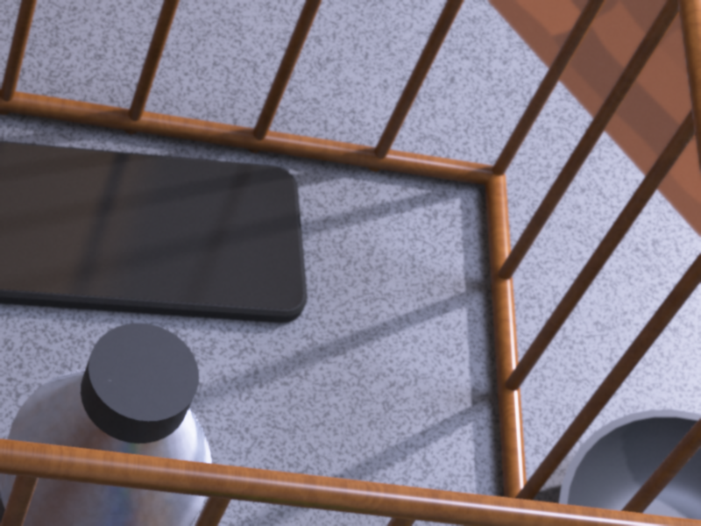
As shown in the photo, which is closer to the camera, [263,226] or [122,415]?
[122,415]

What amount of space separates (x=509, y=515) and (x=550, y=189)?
0.799 feet

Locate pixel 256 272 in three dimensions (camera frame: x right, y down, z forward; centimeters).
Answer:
(-3.5, 0.3, 78.1)

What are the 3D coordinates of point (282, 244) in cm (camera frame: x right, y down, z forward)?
(-2.6, -0.7, 79.1)

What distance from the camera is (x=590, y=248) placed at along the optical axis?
841 millimetres

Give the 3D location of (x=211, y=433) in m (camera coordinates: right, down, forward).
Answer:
(-0.049, 0.061, 0.748)

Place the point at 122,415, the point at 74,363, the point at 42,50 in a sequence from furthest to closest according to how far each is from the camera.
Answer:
the point at 42,50, the point at 74,363, the point at 122,415

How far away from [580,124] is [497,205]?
7.1 cm

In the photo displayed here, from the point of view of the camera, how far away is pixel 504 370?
78.7cm

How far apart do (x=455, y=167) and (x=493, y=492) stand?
0.453 feet

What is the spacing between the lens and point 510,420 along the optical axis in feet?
2.54

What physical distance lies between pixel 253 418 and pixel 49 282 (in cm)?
8.8

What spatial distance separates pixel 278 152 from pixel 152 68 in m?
0.07

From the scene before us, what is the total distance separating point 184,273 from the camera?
77.2 centimetres

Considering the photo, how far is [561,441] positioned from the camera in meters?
0.72

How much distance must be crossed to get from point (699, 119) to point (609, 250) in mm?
81

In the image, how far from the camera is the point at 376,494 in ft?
1.74

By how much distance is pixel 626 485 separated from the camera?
0.78 meters

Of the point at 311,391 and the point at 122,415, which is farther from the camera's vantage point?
the point at 311,391

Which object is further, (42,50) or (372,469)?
(42,50)

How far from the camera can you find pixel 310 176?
2.698ft

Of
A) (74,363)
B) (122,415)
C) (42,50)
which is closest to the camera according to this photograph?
(122,415)

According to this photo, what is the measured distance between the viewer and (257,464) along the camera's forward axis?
0.75 m
